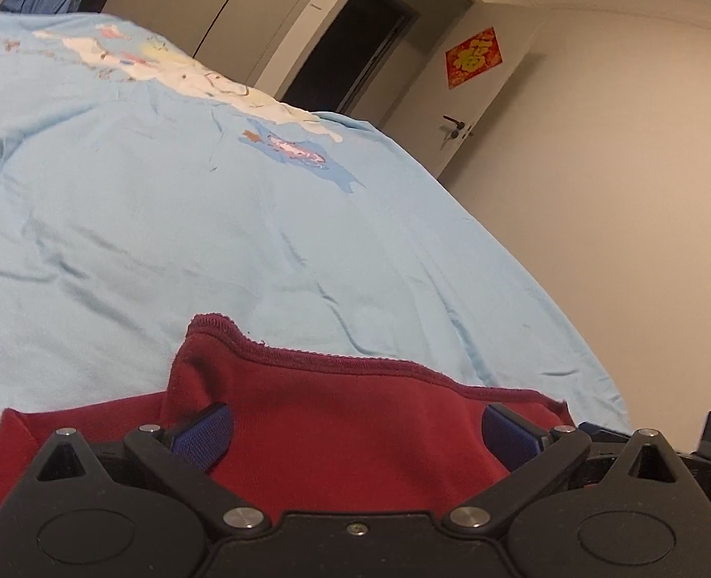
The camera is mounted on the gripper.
In this image, is the point at [63, 161] over 0.34 metres away from the camera?
Options: Yes | No
Answer: No
Which of the point at [567, 161] and the point at [77, 124] is the camera farther from?
Options: the point at [77, 124] | the point at [567, 161]
Answer: the point at [567, 161]
Find the distance between the point at [418, 129] and the camera.
Options: 2.40 metres | 3.47 metres
Answer: 2.40 metres
Let me know the depth of the point at [179, 88].
Options: 0.68 metres | 0.09 metres | 0.18 metres | 0.34 metres
Answer: 0.68 metres
I need to know which is nearer the camera, the point at [136, 312] or the point at [614, 167].
Options: the point at [136, 312] | the point at [614, 167]
Answer: the point at [136, 312]
